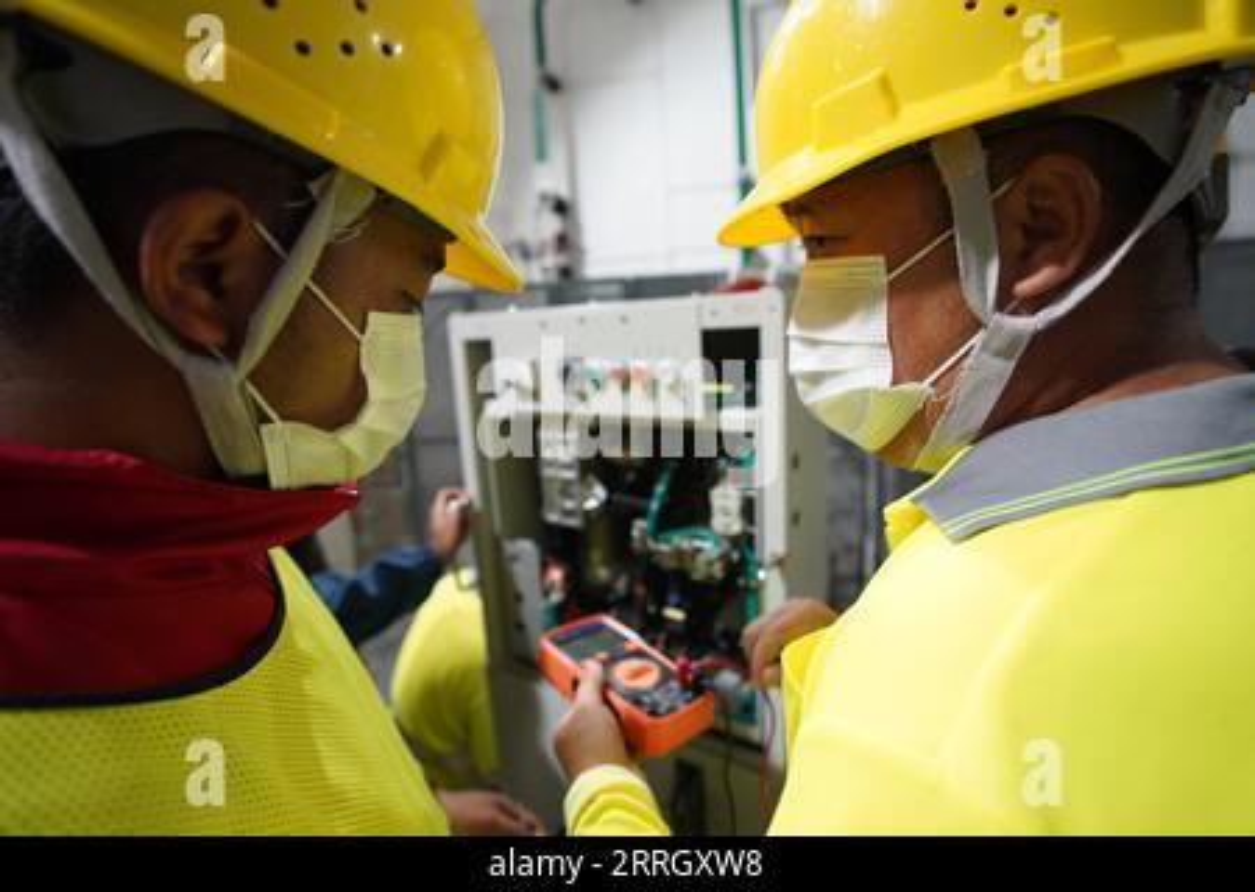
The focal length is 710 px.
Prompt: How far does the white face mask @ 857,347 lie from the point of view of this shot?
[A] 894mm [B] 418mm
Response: B

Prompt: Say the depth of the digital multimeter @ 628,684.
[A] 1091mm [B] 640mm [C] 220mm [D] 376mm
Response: B

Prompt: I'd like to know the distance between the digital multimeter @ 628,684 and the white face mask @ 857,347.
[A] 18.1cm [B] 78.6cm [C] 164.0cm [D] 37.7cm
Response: D

